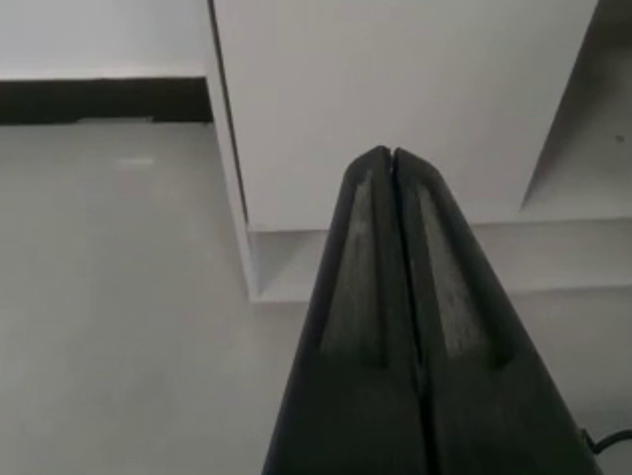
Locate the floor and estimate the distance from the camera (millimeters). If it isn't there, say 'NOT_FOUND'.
x=0, y=370, 454 mm
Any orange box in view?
no
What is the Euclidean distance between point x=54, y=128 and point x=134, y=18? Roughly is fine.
Somewhere around 129 mm.
